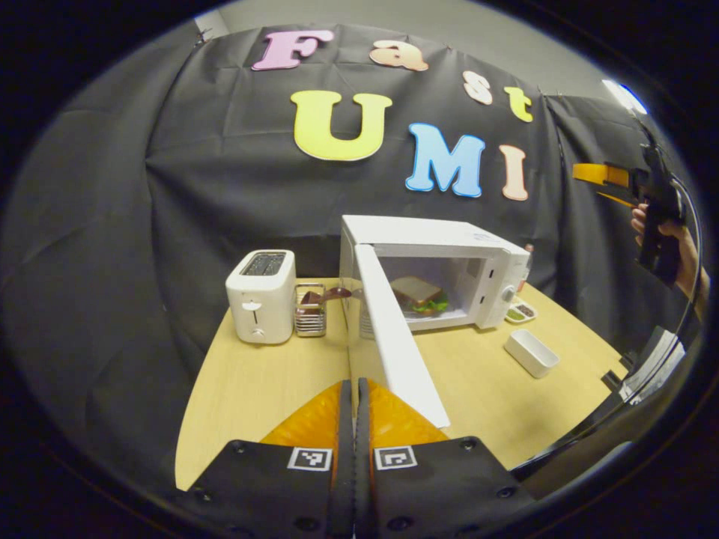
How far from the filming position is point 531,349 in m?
0.462

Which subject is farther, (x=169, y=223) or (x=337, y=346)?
(x=169, y=223)

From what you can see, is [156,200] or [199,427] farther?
[156,200]

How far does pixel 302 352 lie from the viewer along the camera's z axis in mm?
491

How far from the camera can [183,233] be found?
0.652 meters

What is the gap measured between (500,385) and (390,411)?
0.473 meters

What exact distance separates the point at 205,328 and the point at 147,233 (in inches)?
19.50

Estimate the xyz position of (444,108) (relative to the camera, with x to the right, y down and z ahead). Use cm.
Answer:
(34.1, -71.9, 69.7)

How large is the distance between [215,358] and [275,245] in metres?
0.473

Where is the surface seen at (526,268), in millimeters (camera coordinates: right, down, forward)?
(608, -9, 716)

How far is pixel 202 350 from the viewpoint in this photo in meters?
0.846

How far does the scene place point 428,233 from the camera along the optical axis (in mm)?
548

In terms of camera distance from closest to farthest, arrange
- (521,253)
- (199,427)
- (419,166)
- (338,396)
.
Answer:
1. (338,396)
2. (199,427)
3. (521,253)
4. (419,166)

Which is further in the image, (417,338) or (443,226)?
(443,226)

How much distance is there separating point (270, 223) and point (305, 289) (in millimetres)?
299

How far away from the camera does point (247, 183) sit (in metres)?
0.662

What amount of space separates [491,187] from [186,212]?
1199mm

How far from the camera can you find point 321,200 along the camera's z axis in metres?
0.761

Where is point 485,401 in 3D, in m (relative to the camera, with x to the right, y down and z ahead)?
(0.258, 0.298, 0.363)

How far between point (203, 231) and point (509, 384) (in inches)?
39.68

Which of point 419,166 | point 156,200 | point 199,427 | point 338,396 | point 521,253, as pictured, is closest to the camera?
point 338,396

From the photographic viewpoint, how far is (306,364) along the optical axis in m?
0.459

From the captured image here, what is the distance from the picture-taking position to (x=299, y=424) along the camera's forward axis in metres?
0.086
